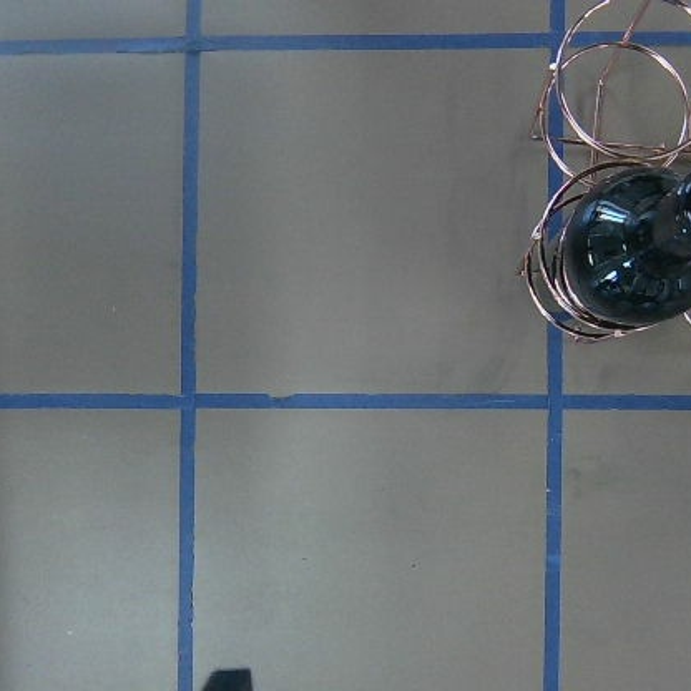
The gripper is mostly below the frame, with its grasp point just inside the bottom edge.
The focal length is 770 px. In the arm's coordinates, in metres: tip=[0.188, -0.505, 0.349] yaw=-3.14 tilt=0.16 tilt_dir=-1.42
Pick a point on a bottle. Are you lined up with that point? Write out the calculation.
Bottle: pixel (648, 236)
Where the gripper would land: (460, 513)
Error right in the picture ≈ 0.074 m
Error up in the picture ≈ 0.128 m
Picture right, in the arm's axes = (cos(yaw), sin(yaw)) = (cos(-3.14), sin(-3.14)) = (-1.000, -0.002)
Picture up, in the arm's axes = (-sin(yaw), cos(yaw)) = (0.002, -1.000)
Move = error right × picture right + error up × picture up = 0.074 × (-1.000, -0.002) + 0.128 × (0.002, -1.000) = (-0.074, -0.128) m
Target = tip + move = (0.188, -0.505) + (-0.074, -0.128) = (0.114, -0.633) m
Length of the move = √((-0.074)² + (-0.128)²) = 0.148 m
Lined up (within 0.02 m)? 0.148 ≥ 0.02, so no
